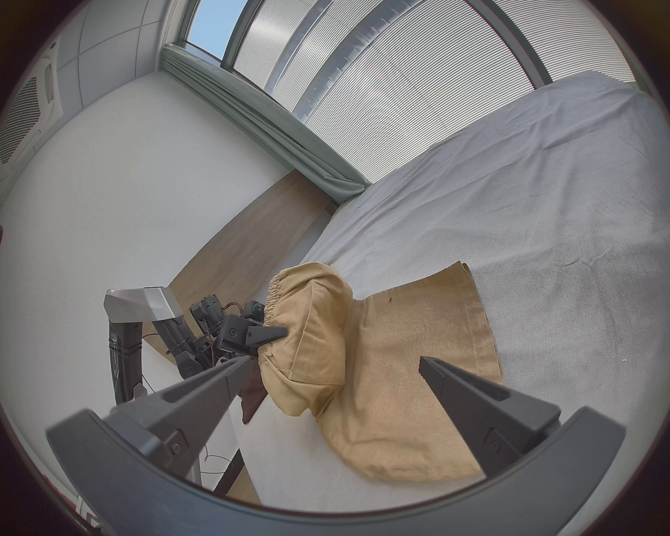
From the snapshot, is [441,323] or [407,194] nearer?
[441,323]

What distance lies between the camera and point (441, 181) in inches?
18.16

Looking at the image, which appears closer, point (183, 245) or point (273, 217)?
point (183, 245)

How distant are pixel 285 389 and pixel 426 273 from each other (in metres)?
0.275

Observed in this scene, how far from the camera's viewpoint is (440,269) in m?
0.272

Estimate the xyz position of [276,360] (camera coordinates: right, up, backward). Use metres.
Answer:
(-0.067, -0.106, -0.189)

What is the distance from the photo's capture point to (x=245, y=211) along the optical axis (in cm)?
102.5

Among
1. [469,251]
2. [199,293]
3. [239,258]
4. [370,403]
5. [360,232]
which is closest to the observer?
[370,403]

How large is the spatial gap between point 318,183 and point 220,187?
26.55 inches

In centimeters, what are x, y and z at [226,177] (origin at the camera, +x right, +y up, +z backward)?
(-71.5, 60.8, -101.9)

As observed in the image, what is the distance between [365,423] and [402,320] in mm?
150

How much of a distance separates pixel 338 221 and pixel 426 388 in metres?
1.003

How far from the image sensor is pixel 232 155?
106.4 centimetres

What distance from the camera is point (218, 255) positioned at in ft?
2.895

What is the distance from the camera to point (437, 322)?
0.211m

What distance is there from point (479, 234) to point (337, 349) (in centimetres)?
28.9

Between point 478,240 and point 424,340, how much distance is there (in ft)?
0.597

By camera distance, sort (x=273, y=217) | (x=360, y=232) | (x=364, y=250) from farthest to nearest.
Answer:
(x=273, y=217), (x=360, y=232), (x=364, y=250)

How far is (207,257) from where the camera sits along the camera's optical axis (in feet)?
2.780

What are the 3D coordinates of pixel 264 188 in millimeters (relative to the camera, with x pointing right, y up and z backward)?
(-487, 557, -1156)

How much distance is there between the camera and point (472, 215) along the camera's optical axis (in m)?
0.283

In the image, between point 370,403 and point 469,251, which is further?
point 469,251

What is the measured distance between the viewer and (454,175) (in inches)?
16.84
